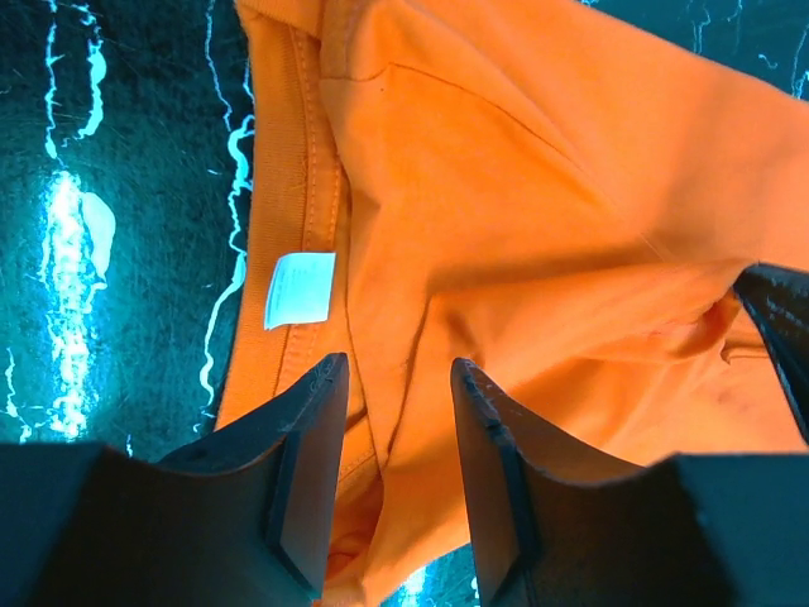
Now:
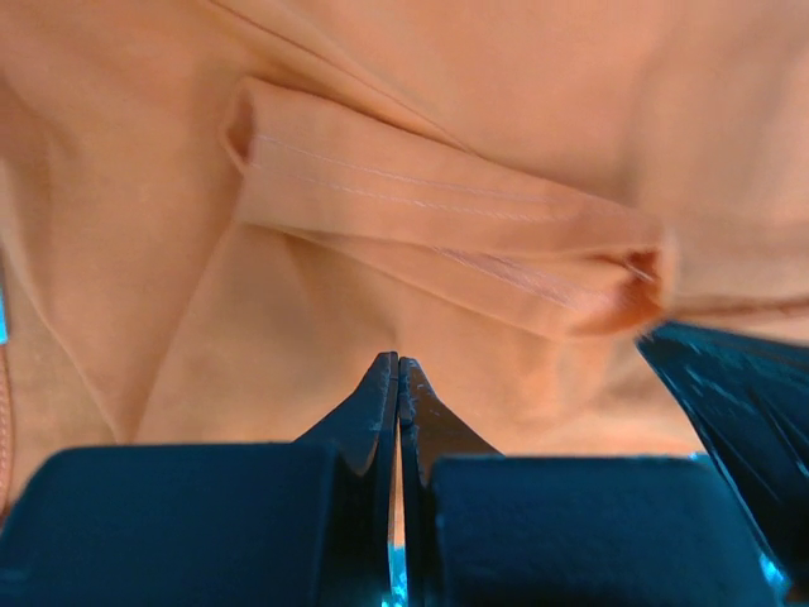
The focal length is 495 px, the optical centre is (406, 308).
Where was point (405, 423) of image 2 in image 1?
on the gripper
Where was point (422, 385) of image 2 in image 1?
on the gripper
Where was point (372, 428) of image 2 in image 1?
on the gripper
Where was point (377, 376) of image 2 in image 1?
on the gripper
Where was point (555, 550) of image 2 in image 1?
on the gripper
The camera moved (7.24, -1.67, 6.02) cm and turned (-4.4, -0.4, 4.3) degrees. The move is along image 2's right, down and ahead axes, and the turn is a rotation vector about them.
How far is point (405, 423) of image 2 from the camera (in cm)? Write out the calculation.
Same point in image 1: it moves with the camera, so can't triangulate
Estimated depth ≈ 9.4 cm
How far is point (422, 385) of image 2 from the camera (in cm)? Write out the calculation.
Same point in image 1: it moves with the camera, so can't triangulate
Estimated depth ≈ 11.9 cm
